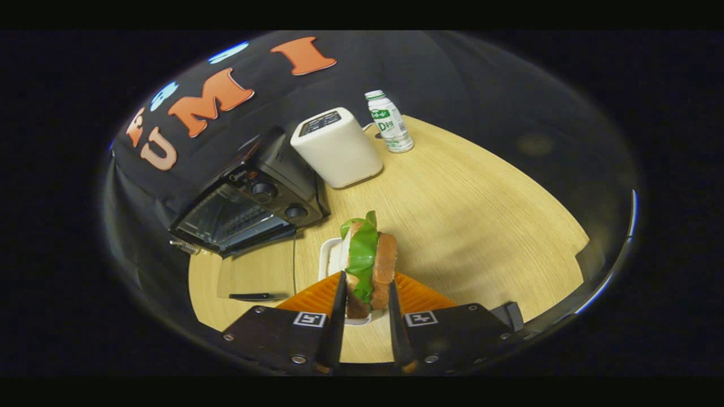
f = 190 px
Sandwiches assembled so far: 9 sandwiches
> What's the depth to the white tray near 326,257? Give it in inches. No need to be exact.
Around 9 inches
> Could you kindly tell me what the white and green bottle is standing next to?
The white toaster.
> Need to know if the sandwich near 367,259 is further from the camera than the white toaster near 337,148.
No
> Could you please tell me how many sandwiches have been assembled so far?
9 sandwiches.
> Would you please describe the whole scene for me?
A wide-angle camera looks over a light wooden table in front of a dark backdrop decorated with large letters. Kitchen appliances and a bottle stand towards the back of the table. In the foreground, two gripper fingers are positioned around a sandwich with a green leafy filling.
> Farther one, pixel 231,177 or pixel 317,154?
Pixel 317,154
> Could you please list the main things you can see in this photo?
I can see a sandwich, a white tray, a black toaster oven, a white toaster, a white and green bottle, a wooden table, large letters on a dark backdrop and a gripper.
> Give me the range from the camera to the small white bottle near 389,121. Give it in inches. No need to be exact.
Around 13 inches
